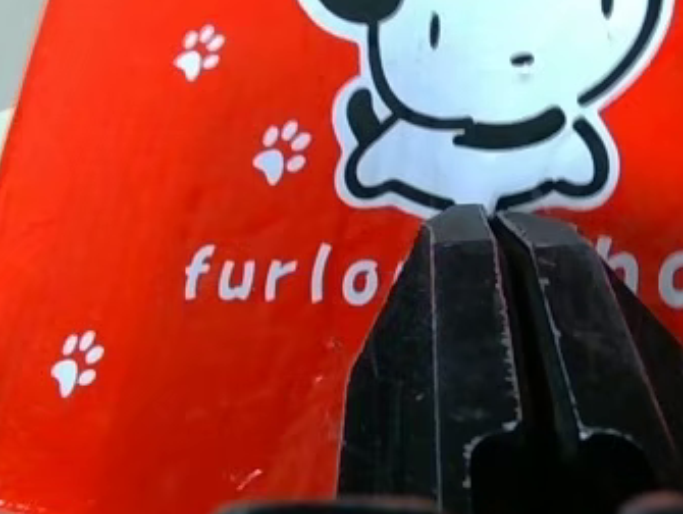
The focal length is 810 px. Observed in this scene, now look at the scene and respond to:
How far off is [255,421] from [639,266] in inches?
2.55

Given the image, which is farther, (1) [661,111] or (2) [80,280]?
(2) [80,280]

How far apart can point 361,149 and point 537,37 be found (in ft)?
0.113

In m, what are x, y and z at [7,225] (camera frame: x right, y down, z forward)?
(-0.072, -0.007, 0.184)

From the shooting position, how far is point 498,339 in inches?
2.65

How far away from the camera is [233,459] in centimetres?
13.3

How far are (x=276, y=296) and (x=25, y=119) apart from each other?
0.299 ft

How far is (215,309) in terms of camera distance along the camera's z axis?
0.144 metres

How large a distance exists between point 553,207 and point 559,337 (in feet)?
0.160

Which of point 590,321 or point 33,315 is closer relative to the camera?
point 590,321

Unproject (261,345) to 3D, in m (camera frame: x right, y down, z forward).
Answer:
(-0.013, 0.014, 0.136)

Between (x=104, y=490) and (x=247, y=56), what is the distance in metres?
0.083

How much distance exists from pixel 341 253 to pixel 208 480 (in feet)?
0.138

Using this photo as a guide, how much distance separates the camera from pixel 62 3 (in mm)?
200

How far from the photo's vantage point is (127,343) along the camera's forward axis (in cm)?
15.4

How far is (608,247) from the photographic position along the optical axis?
10.7cm

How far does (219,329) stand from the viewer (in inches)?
5.59

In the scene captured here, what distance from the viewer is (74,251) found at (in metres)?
0.169

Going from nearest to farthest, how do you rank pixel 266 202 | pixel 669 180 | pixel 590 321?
pixel 590 321 < pixel 669 180 < pixel 266 202

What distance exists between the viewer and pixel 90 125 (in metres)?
0.177

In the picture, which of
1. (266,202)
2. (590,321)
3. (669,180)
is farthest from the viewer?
(266,202)

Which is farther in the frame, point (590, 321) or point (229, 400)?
point (229, 400)

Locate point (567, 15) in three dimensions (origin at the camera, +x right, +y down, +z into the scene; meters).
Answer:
(0.035, -0.038, 0.120)
